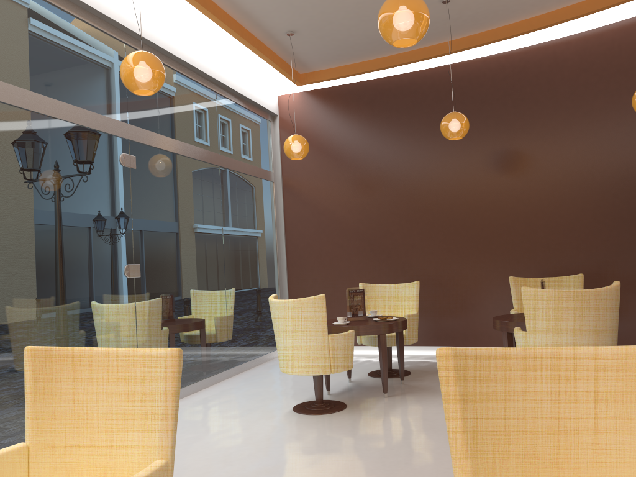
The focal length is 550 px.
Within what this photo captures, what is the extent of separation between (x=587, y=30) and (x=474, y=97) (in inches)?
57.9

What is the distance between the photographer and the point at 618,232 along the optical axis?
20.3 feet

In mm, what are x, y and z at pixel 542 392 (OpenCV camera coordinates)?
(639, 439, 1567)

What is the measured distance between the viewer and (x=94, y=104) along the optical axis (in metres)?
4.65

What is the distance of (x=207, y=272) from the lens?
6146 mm

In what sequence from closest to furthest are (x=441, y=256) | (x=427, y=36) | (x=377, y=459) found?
1. (x=377, y=459)
2. (x=427, y=36)
3. (x=441, y=256)

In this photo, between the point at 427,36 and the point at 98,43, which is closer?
the point at 98,43

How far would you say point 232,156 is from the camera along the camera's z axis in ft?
22.6

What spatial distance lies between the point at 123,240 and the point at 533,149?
4.86 metres

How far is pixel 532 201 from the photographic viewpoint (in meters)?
6.74

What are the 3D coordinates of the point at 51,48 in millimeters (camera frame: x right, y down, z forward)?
(-2054, -1466, 4240)

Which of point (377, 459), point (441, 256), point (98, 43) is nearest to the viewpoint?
point (377, 459)

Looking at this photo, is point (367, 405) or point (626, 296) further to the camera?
point (626, 296)

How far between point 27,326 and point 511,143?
18.6ft

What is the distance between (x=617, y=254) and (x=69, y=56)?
5887 millimetres

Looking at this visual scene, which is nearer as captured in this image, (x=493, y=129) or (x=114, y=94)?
(x=114, y=94)

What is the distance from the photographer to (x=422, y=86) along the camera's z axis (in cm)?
741

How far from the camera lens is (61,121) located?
429 centimetres

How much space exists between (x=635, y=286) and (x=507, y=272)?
1392 mm

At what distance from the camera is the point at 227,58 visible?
6.75m

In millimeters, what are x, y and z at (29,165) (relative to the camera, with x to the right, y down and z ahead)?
(-2081, -526, 3973)

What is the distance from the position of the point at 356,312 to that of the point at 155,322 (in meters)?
1.95

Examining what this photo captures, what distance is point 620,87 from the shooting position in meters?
6.18
